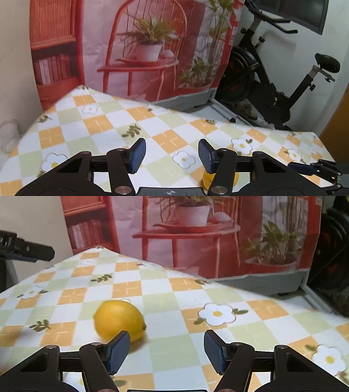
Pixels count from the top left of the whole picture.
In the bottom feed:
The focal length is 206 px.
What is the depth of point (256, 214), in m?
0.818
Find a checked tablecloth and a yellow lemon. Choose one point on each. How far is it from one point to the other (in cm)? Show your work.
Checked tablecloth: at (231, 333), depth ≈ 26.2 cm
Yellow lemon: at (118, 320), depth ≈ 23.4 cm
Offset in the image plane ≈ 14.5 cm
Depth offset = 26.2 - 23.4 = 2.8 cm
Total distance = √(offset in the image plane² + depth offset²) = √(14.5² + 2.8²) = 14.8 cm
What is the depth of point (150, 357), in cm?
23.8
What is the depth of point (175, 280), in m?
0.402
